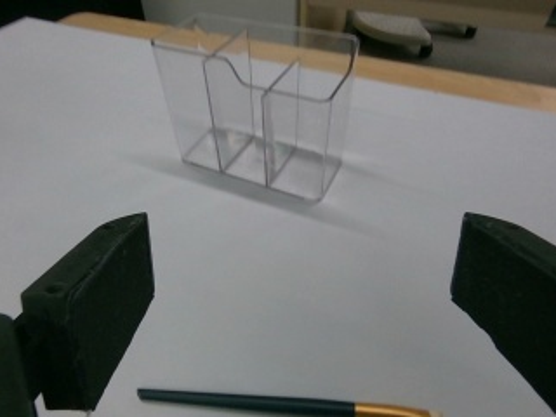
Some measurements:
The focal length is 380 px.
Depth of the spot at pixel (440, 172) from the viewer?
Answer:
It's 300 millimetres away.
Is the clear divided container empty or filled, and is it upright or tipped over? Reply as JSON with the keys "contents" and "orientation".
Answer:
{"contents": "empty", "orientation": "upright"}
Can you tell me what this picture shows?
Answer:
A gripper's two dark jaws are held over a white surface with a clear divided organizer standing on it and a dark-handled brush lying near the bottom edge.
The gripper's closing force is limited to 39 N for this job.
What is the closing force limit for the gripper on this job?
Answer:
39 N
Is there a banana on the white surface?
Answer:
No, there is no banana on it.
